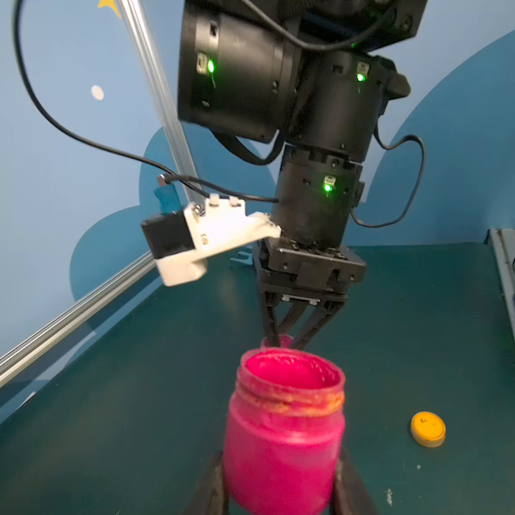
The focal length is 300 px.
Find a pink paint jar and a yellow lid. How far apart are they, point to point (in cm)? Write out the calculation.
Pink paint jar: at (287, 418), depth ≈ 6.9 cm
Yellow lid: at (425, 425), depth ≈ 31.8 cm
Offset in the image plane ≈ 19.4 cm
Depth offset = 31.8 − 6.9 = 24.9 cm
Total distance = √(offset in the image plane² + depth offset²) = √(19.4² + 24.9²) = 31.6 cm
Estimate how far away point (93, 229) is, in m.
0.600
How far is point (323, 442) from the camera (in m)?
0.070
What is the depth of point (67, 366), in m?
0.545
